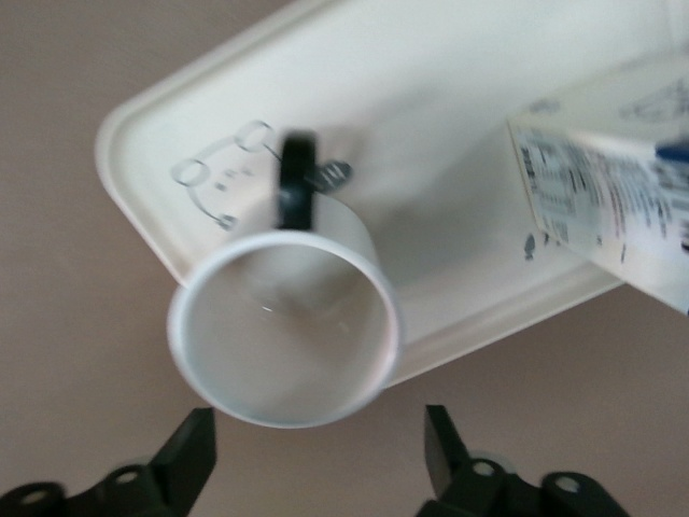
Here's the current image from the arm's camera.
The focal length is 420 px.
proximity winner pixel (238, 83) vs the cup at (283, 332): pixel (238, 83)
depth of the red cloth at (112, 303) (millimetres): not in this picture
